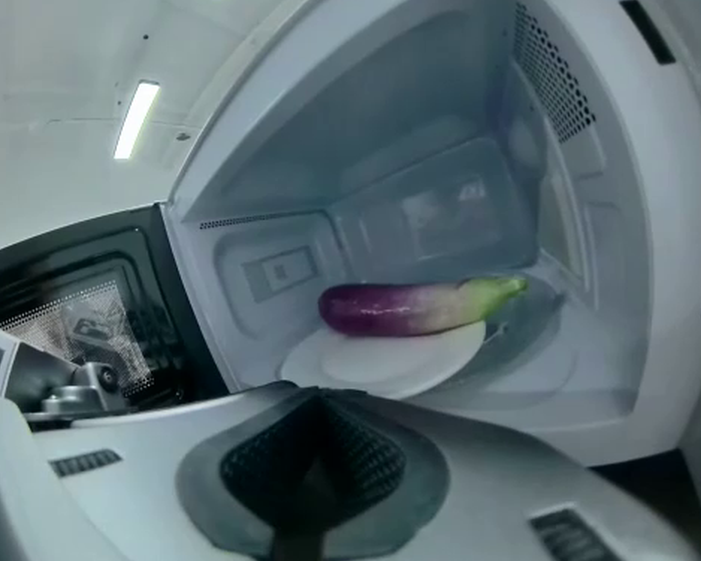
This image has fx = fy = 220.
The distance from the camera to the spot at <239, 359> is 8.2 inches.
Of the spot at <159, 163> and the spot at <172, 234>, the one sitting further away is the spot at <159, 163>.
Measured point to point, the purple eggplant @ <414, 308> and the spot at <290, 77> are 6.2 inches apart.
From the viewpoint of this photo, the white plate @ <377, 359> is 6.1 inches away.
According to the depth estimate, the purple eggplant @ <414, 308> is 6.4 inches from the camera.
